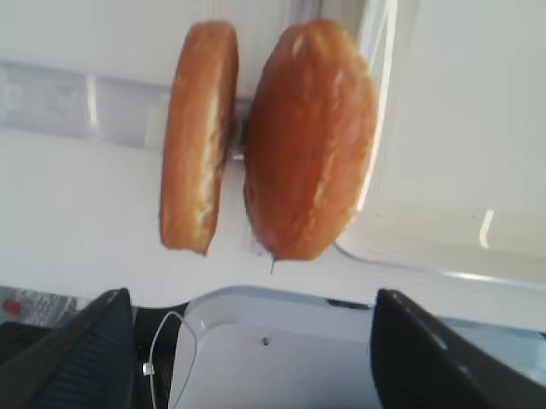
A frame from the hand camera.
TCP to the golden-brown bun slice @ x=204, y=85, side/vertical/depth components?
=> Left by 2 cm, up by 5 cm, forward by 5 cm.
